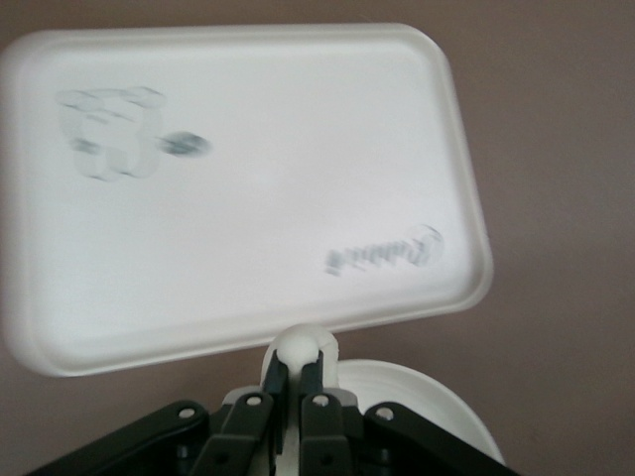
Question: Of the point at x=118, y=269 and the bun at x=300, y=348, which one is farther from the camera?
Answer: The point at x=118, y=269

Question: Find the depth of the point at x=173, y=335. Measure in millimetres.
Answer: 238 mm

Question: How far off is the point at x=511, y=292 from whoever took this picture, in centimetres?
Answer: 28.4 cm

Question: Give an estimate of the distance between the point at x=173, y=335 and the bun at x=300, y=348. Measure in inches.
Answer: 5.1 in

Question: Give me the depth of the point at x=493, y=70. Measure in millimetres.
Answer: 315 mm

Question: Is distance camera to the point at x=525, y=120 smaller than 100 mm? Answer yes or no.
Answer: No

